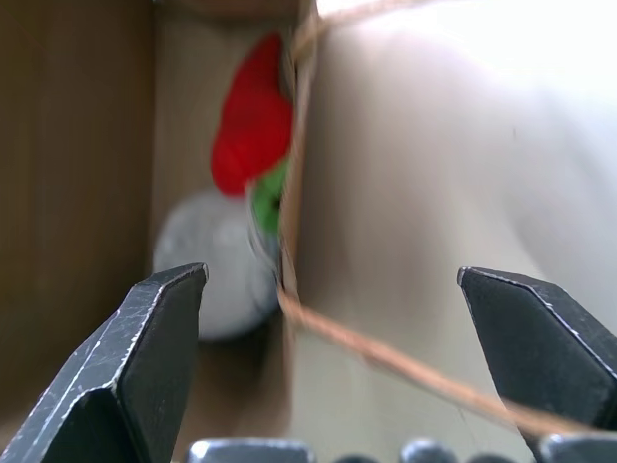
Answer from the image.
Query: Quick one: depth of point (x=69, y=382)? A rough figure will do.
Result: About 6 cm from the camera.
Query: Quick one: depth of point (x=139, y=287)? A rough figure will do.
Result: About 8 cm from the camera.
Query: Quick one: depth of point (x=195, y=285)? A rough figure will do.
Result: About 9 cm from the camera.
Query: Quick one: depth of point (x=551, y=364)? A rough figure will do.
Result: About 7 cm from the camera.
Query: Quick one: depth of point (x=178, y=288)? A rough figure will do.
Result: About 8 cm from the camera.
Query: Quick one: depth of point (x=560, y=295)? A rough figure will do.
Result: About 8 cm from the camera.
Query: What is the distance between the camera and point (x=500, y=328)? A rough figure will do.
Result: It's roughly 9 cm from the lens.
